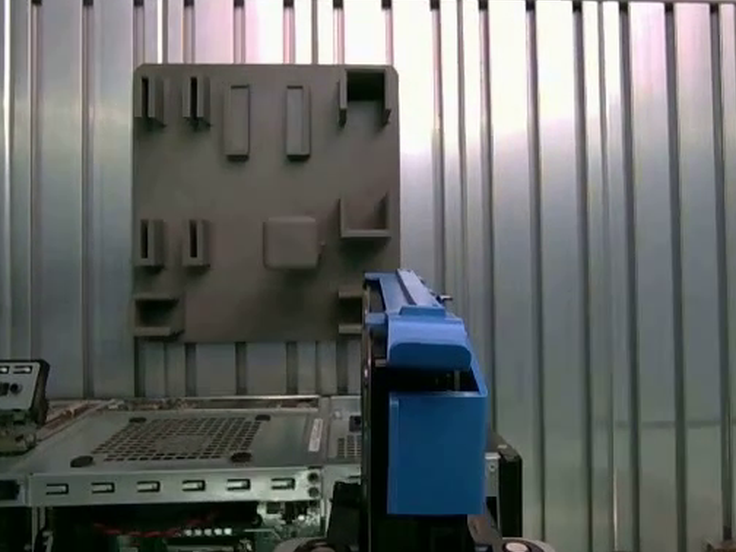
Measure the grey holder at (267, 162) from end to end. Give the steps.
True span ~ 21.4 cm
Opposite edges: (266, 66), (266, 339)
Span in the image = 339 - 66 = 273 px
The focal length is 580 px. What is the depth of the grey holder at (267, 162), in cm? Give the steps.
Depth = focal length * true span / span in the image = 580 * 21.4 / 273 = 45.5 cm
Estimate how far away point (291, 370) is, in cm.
45.8
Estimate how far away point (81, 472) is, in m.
0.28
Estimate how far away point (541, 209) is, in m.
0.47
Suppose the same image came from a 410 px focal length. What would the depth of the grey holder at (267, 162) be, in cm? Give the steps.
Depth = focal length * true span / span in the image = 410 * 21.4 / 273 = 32.1 cm
